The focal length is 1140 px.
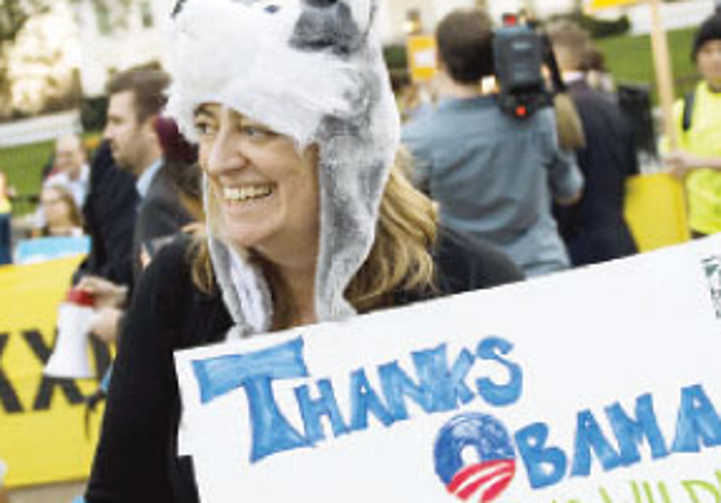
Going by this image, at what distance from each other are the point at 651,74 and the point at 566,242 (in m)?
24.0

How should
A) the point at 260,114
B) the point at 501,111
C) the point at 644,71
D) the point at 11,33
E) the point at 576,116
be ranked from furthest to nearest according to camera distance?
the point at 11,33
the point at 644,71
the point at 576,116
the point at 501,111
the point at 260,114

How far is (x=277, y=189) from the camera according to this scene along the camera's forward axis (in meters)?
1.84

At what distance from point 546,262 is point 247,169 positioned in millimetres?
2727

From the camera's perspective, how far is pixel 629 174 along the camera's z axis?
7.11 metres

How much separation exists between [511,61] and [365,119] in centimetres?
266

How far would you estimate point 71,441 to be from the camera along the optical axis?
6923mm

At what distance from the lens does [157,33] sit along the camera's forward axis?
74.8m

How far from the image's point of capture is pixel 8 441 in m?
6.95

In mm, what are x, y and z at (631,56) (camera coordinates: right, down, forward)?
(8167, -5889, 35618)

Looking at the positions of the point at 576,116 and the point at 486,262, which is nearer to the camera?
the point at 486,262

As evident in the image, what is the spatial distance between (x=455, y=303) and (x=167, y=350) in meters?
0.51

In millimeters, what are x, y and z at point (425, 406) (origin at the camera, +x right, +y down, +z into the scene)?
(99, 239, 1773)

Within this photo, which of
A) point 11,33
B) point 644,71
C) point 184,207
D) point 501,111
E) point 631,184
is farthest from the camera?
point 11,33

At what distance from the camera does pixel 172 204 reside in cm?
360

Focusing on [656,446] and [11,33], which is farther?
[11,33]

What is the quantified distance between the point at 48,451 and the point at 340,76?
5732 millimetres

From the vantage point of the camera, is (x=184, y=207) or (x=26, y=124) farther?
(x=26, y=124)

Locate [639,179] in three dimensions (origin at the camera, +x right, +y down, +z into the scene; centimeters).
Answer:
(175, -45, 742)

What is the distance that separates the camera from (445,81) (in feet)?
15.3

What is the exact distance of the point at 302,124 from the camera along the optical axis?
1762mm

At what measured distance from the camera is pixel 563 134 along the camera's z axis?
5661 millimetres

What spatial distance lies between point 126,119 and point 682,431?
3.03 metres
